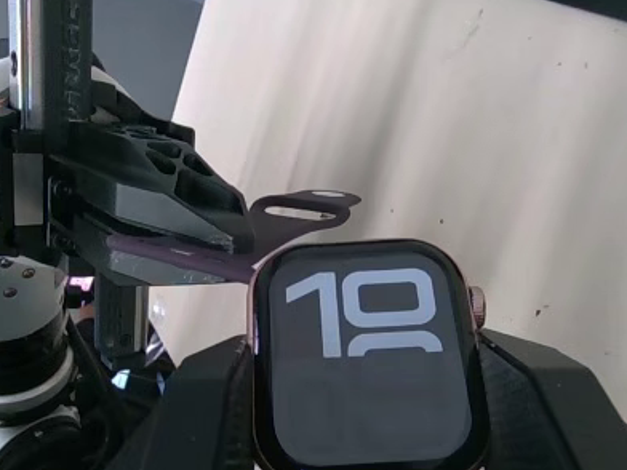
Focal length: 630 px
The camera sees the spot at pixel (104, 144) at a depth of 156 mm.
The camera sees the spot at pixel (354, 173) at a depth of 318 mm.
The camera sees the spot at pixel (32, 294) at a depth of 271 mm.
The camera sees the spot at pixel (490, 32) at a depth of 249 mm.
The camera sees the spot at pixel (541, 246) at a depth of 196 mm.
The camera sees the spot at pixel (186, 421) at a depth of 73 mm.
